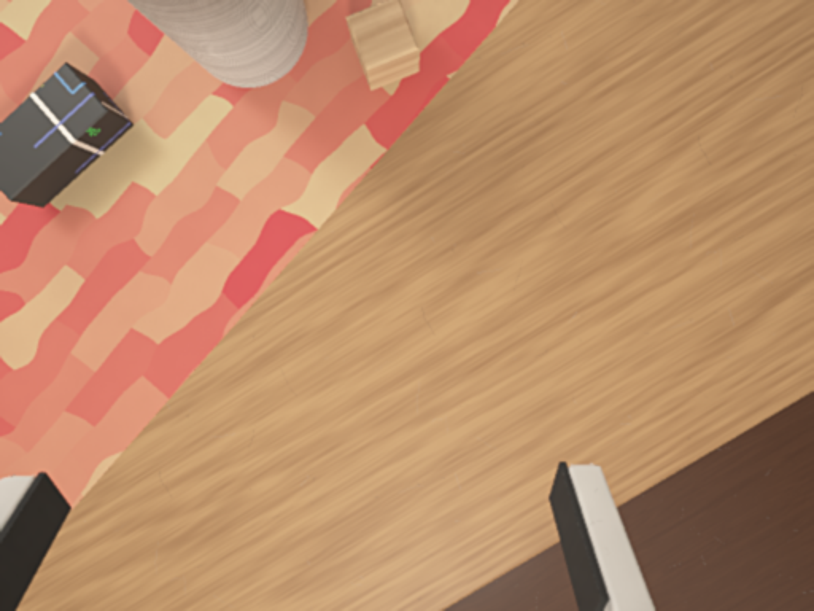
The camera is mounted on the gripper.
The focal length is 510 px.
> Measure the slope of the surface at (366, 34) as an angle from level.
Roughly 1°
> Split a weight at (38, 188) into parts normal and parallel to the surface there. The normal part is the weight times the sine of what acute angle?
Roughly 0°
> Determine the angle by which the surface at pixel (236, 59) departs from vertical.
Roughly 3°
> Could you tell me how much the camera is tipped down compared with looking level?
Roughly 87°
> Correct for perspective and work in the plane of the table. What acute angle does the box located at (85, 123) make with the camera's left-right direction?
Roughly 41°
